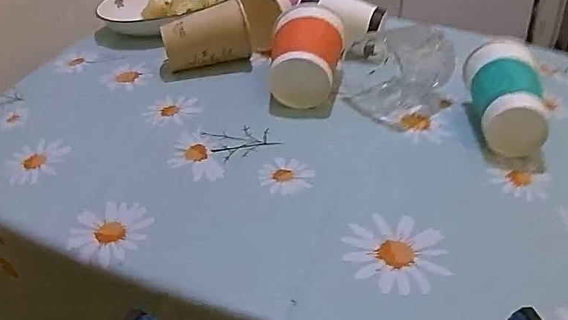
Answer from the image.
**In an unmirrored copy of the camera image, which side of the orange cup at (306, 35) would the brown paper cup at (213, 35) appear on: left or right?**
left

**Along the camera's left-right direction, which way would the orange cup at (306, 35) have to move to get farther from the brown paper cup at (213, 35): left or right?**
right

